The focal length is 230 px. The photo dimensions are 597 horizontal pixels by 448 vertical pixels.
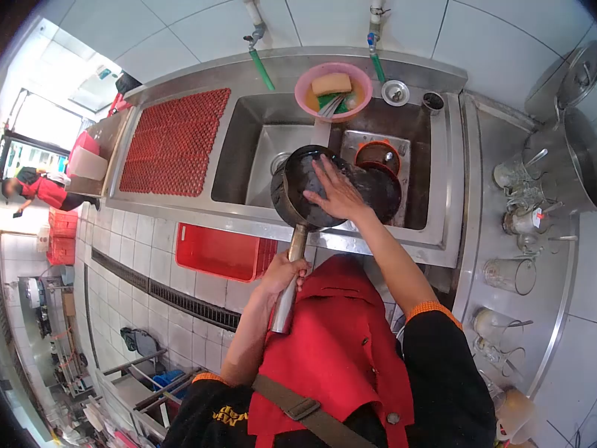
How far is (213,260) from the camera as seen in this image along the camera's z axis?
1.393 meters

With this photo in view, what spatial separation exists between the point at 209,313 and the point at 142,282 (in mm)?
879

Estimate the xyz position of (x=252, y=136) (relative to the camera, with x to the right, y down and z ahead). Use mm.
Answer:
(-186, -351, 862)

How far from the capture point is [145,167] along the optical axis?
0.813 meters

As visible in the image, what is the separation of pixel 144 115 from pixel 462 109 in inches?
52.40

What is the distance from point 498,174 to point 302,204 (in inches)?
22.97

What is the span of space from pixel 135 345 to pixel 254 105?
248.7 cm

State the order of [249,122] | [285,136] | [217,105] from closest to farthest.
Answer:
[217,105] → [249,122] → [285,136]

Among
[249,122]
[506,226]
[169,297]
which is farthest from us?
[169,297]

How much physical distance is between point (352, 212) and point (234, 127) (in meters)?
0.536

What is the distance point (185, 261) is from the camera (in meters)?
1.396

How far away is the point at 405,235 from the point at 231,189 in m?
0.605

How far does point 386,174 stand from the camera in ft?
2.513

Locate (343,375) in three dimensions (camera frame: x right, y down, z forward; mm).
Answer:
(50, 175, 221)

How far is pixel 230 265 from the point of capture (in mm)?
1405

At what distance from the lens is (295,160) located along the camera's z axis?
56.9cm

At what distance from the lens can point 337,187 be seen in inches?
20.45

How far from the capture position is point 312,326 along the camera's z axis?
1.144 ft

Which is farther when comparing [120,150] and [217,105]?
[120,150]

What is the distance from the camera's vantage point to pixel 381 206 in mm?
749

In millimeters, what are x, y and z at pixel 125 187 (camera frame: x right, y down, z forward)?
(-810, -177, 834)

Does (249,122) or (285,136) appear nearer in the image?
(249,122)
